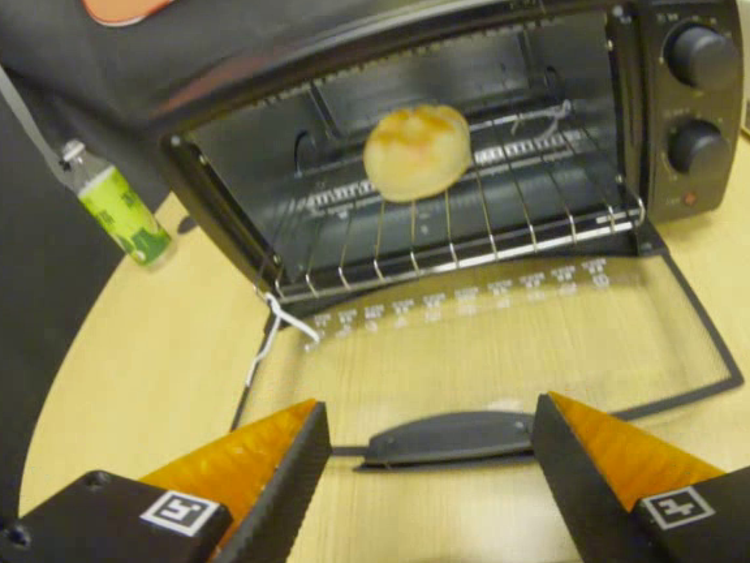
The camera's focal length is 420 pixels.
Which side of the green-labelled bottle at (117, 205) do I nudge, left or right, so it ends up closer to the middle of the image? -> left
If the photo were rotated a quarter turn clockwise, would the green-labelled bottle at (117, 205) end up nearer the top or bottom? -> top
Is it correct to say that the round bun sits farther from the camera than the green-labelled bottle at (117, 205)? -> no
